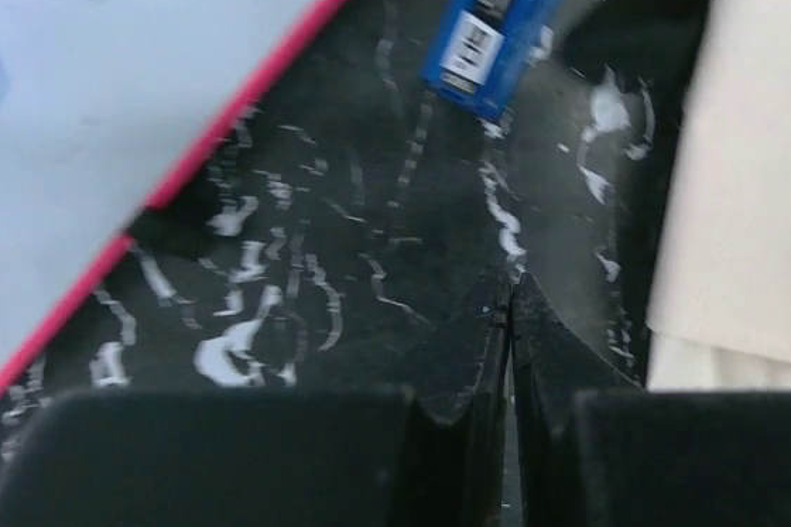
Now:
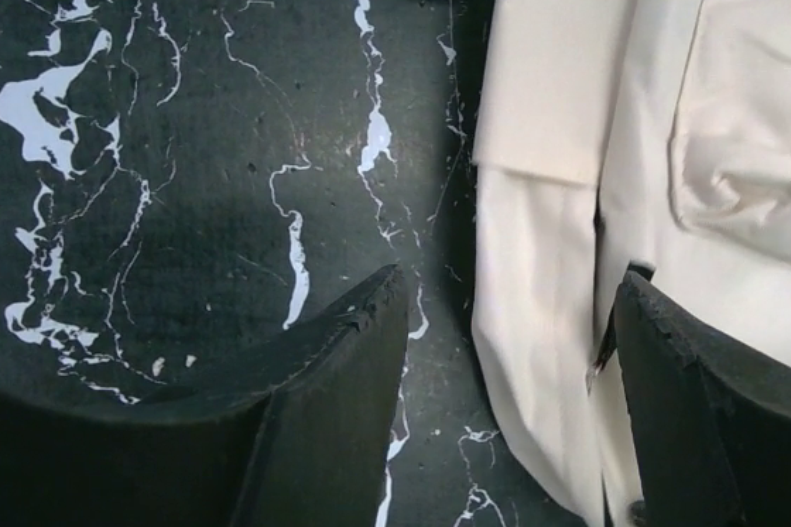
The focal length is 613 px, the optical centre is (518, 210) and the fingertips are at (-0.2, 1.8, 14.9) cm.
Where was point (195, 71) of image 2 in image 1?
[352, 315]
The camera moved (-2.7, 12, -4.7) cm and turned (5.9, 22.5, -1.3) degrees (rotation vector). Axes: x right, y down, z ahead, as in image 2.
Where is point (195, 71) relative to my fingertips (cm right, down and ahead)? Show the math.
In image 1: (352, 315)
Lens distortion: small
With the camera's turn undone = (352, 315) rotated by (-5.9, -22.5, 1.3) degrees = (31, 406)
Shift in y = 406 − 71 = 335 px
Pixels from centre = 406 − 210 = 196 px
Depth = (focal length × move down − pixels from centre × move ahead) / shift = (613 × 12 − 196 × (-4.7)) / 335 = (7356 − (-921.2)) / 335 = 8277.2 / 335 = 24.7 cm
Right of the camera ≈ -13.2 cm
Down from the camera ≈ -5.7 cm
From the fingertips = (right, down, depth) − fingertips = (-13.2, -5.7, 24.7) − (-0.2, 1.8, 14.9) = (-13.0, -7.5, 9.8) cm
Would the fingertips close on that exact spot? no
